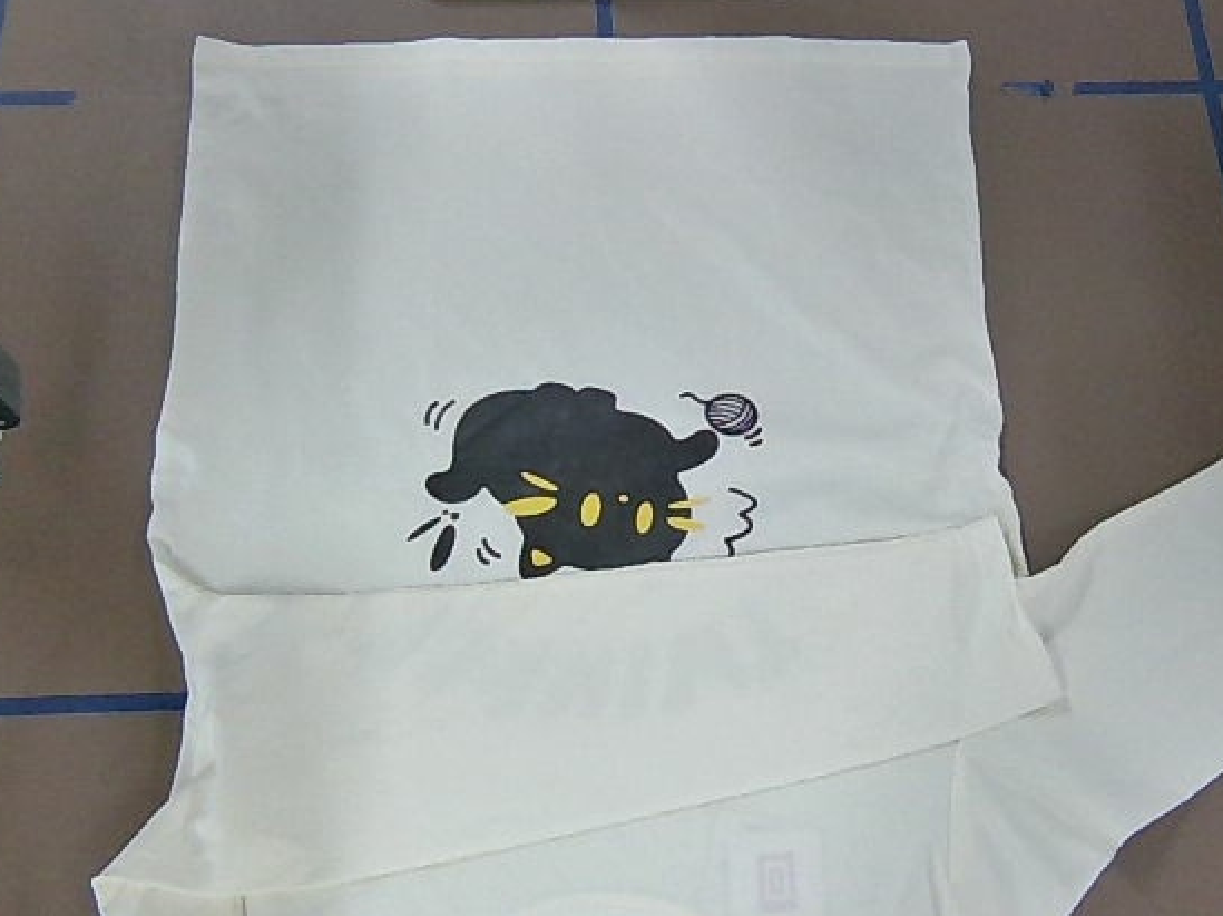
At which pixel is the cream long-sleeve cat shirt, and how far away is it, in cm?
(609, 616), 84.1 cm
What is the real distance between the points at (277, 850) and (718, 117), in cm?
52.5
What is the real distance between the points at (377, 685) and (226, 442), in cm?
17.5
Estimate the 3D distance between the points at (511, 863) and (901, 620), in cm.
24.7
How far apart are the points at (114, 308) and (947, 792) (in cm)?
56.1
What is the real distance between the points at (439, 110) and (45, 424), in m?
0.308
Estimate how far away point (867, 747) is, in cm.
82.0
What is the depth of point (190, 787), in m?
0.785
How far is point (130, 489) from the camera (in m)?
0.871
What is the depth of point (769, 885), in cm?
78.8
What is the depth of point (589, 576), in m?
0.851
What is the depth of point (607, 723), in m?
0.821
